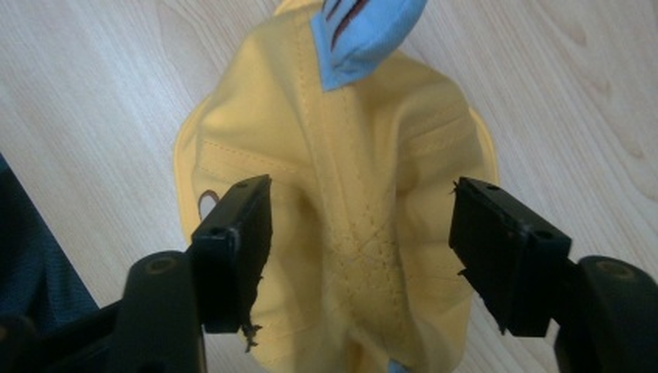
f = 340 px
cap in frame = yep
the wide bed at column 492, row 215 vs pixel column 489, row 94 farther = no wide bed visible
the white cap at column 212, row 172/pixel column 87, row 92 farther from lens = white cap not visible
